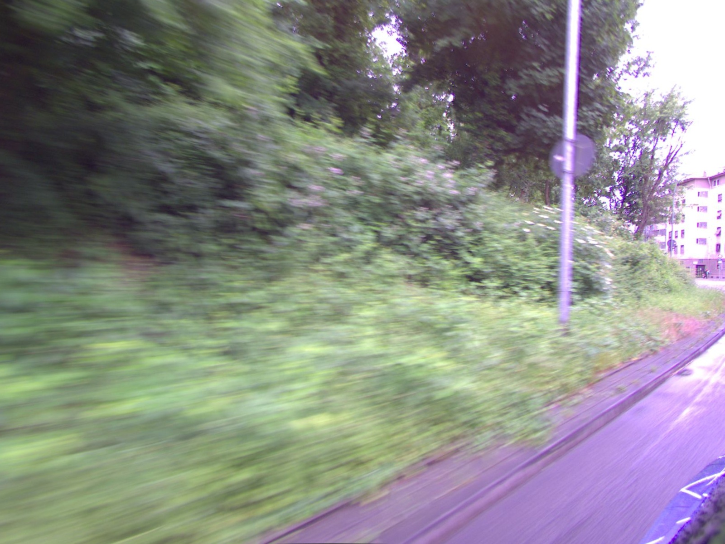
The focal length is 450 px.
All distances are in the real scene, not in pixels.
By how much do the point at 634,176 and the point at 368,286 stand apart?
50.4 metres

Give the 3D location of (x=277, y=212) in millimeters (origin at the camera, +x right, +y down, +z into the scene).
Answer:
(-1403, -936, 7289)

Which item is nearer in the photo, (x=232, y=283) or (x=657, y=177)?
(x=232, y=283)

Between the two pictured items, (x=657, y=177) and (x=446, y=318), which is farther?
(x=657, y=177)

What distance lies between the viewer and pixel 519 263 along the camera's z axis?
940 centimetres

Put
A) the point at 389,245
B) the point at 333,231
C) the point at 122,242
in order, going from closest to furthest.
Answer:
1. the point at 122,242
2. the point at 333,231
3. the point at 389,245

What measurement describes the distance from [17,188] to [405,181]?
23.6 ft

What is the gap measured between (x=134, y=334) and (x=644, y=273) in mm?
15135

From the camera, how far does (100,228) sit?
226 inches

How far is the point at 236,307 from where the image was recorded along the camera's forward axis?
211 inches

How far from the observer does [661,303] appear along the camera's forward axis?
12571 mm

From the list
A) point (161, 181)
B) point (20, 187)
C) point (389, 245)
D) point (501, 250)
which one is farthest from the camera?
point (501, 250)

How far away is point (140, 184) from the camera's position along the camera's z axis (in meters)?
6.27

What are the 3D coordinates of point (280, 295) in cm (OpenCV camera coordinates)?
(-103, 28, 558)

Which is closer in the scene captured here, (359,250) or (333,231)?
(359,250)

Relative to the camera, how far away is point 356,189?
8818 mm

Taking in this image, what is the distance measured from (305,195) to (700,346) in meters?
7.79

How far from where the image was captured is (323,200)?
7.77 metres

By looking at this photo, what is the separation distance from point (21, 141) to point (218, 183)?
248cm

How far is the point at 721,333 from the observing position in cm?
1062

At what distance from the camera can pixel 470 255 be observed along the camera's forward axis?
29.5 feet

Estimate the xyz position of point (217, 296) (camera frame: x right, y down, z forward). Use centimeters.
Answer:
(-155, 25, 471)

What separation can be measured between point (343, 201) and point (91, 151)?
439 cm
